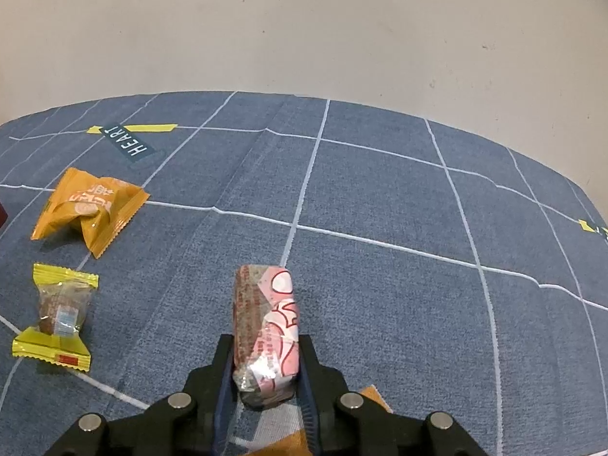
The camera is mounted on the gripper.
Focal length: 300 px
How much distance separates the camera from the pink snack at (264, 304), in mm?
Around 108 mm
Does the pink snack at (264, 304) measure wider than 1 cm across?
Yes
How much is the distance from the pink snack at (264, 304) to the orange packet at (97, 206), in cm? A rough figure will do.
Around 13 cm
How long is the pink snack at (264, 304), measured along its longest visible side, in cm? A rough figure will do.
Around 5 cm
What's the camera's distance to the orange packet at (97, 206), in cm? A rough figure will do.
Around 17 cm
